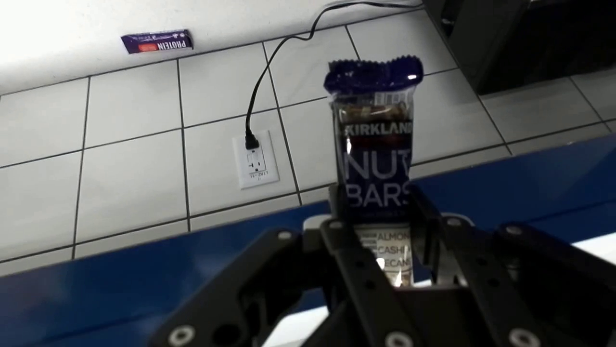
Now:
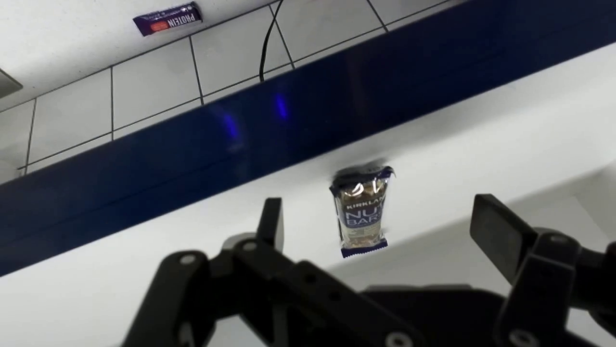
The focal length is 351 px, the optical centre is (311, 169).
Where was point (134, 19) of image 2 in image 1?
[122, 37]
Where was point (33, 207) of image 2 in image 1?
[19, 316]
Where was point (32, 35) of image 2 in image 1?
[8, 37]
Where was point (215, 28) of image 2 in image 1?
[205, 56]
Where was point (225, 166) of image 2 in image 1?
hidden
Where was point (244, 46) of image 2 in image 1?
[232, 81]
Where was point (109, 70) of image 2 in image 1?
[86, 80]
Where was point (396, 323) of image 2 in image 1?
on the gripper
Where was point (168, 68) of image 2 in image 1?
[150, 89]
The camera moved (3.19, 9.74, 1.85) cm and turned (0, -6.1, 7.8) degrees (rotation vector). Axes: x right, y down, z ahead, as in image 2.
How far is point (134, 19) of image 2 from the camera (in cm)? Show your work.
In image 1: (122, 37)
Lens distortion: small
Corrected for the turn = (122, 37) rotated by (0, 6.1, -7.8) degrees = (153, 67)
Parallax in y = 67 - 19 = 48 px
Pixels from centre = 67 - 169 = -102 px
Depth = (focal length * move down - pixels from centre * move ahead) / parallax = (351 * 9.74 - (-102) * 1.85) / 48 = (3418.74 - (-188.7)) / 48 = 3607.44 / 48 = 75.2 cm
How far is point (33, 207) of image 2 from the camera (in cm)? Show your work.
In image 1: (19, 316)
Lens distortion: small
Corrected for the turn = (19, 316) rotated by (0, 6.1, -7.8) degrees = (97, 338)
Parallax in y = 338 - 207 = 131 px
Pixels from centre = 338 - 169 = 169 px
Depth = (focal length * move down - pixels from centre * move ahead) / parallax = (351 * 9.74 - 169 * 1.85) / 131 = (3418.74 - 312.65) / 131 = 3106.09 / 131 = 23.7 cm
